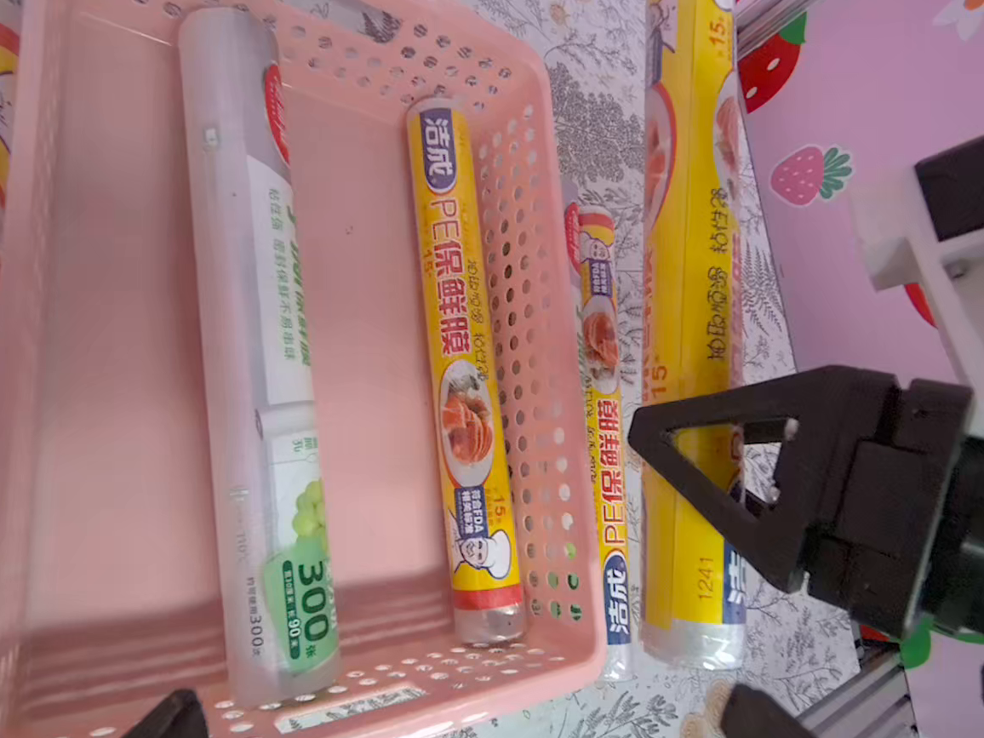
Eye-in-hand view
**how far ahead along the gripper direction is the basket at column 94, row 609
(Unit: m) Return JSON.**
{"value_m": 0.11}

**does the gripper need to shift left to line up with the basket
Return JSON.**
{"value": true}

